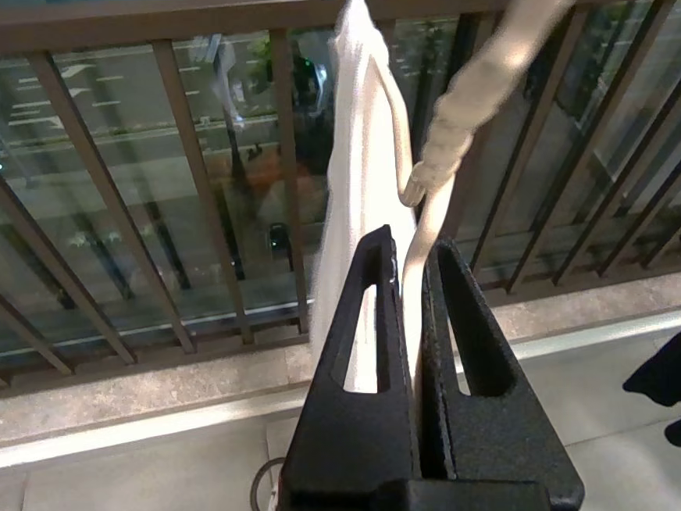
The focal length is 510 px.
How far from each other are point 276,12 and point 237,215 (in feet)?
1.280

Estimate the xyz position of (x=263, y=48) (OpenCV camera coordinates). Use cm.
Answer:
(-9.7, -26.1, 64.3)

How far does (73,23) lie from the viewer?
53.3cm

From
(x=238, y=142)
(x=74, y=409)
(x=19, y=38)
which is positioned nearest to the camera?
(x=19, y=38)

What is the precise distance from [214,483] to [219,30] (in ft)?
3.581

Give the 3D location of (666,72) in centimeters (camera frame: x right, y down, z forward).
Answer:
(54.6, -30.7, 82.7)

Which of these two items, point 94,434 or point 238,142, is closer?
point 238,142

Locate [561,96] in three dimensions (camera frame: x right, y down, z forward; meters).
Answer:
(0.362, -0.260, 0.819)

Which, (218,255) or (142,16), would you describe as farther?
(218,255)

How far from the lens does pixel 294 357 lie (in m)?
1.196

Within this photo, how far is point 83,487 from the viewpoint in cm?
125.9

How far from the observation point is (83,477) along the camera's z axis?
1.273 metres

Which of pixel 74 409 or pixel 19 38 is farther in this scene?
pixel 74 409

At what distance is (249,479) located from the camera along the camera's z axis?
1284 millimetres

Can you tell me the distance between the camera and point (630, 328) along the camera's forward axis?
1448 millimetres

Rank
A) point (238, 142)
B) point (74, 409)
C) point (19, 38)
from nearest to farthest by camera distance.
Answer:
point (19, 38), point (238, 142), point (74, 409)

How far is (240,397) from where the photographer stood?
45.73 inches

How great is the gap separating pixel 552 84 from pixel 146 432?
1183mm

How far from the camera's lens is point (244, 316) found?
44.64 inches

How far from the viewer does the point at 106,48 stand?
584 millimetres

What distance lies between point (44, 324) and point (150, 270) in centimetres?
28.3

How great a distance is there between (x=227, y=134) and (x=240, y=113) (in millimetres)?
40

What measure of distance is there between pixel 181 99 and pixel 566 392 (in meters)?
1.287
